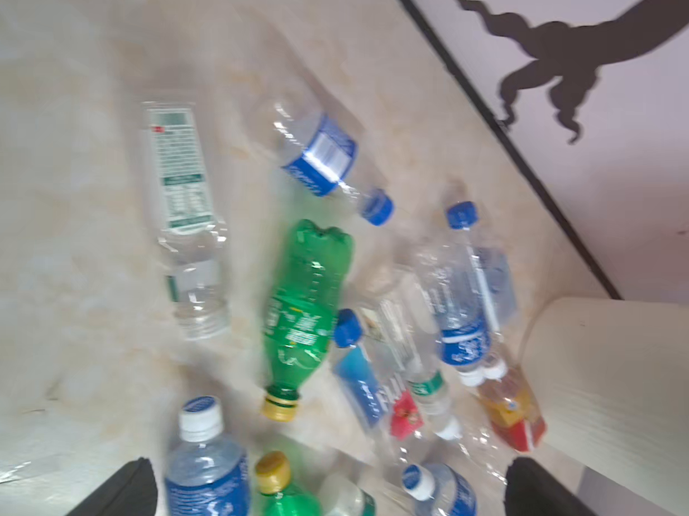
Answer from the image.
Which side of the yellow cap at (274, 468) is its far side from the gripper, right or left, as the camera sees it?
left
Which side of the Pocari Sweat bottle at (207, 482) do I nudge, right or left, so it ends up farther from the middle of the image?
right
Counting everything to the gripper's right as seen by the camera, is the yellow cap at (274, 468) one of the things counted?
no
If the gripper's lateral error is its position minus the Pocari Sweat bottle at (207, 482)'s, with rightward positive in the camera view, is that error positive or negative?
positive
